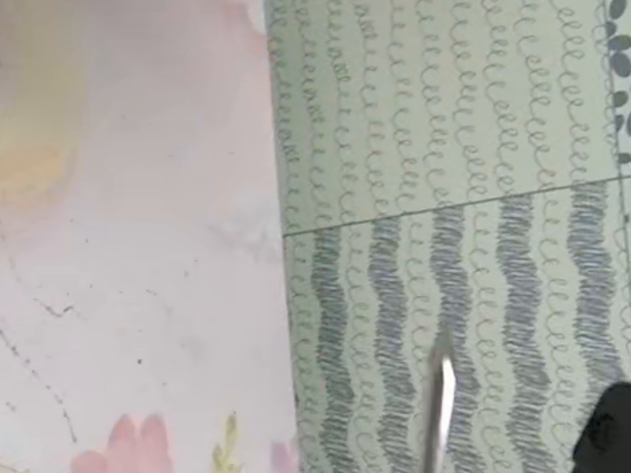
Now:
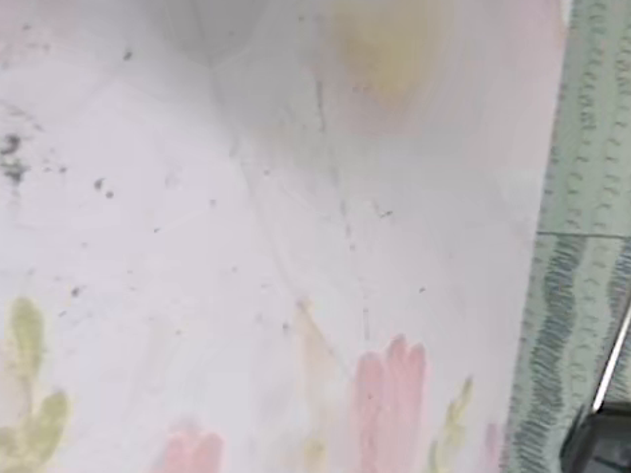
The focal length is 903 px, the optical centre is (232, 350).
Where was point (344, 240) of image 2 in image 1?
[12, 360]
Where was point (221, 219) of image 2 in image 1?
out of view
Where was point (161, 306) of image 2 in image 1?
out of view
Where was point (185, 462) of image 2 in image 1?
out of view
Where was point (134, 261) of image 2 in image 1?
out of view
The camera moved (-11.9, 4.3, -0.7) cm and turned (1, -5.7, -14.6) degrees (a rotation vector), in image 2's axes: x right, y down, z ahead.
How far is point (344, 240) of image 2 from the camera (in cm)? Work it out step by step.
Match in image 1: (12, 360)
Lens distortion: small, but non-square pixels can throw off triangulation
Depth by eye ≈ 45.7 cm
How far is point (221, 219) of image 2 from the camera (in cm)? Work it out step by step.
Match in image 1: out of view, so can't triangulate
Depth by eye ≈ 36.3 cm
